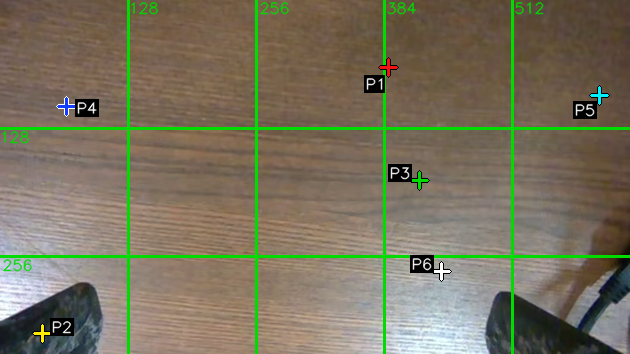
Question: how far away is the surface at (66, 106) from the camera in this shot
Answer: 173 millimetres

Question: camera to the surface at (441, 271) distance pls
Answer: 211 millimetres

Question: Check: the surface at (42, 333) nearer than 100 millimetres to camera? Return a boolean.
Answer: true

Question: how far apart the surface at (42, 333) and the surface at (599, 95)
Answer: 240 millimetres

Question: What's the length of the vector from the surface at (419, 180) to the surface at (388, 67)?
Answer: 57 millimetres

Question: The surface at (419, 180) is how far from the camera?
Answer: 199 millimetres

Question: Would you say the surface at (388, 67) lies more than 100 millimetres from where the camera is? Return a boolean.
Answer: true

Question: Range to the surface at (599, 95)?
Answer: 201 millimetres

